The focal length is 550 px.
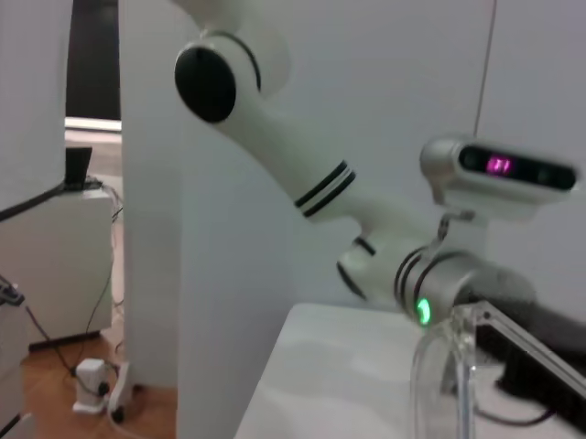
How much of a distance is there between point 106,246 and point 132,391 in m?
0.495

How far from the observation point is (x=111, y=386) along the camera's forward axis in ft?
5.030

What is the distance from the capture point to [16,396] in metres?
1.246

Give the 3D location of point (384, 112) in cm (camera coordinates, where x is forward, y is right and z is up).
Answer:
(71.4, 10.9, 14.1)

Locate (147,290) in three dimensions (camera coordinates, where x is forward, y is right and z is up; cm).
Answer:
(146.3, -39.8, -18.3)

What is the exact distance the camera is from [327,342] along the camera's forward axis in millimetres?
666

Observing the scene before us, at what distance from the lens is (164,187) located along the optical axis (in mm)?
1354

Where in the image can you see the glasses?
[456,367]

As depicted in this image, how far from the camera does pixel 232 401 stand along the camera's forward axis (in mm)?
819

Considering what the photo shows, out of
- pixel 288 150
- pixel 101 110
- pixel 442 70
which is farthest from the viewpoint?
pixel 101 110

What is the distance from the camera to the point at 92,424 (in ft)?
4.809

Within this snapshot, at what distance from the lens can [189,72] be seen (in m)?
0.385

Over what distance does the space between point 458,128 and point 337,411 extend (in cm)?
38.7

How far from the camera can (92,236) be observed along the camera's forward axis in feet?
5.892

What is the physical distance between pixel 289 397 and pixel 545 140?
0.450 meters

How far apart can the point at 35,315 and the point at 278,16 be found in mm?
1415

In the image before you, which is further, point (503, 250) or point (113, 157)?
point (113, 157)

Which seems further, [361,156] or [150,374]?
[150,374]
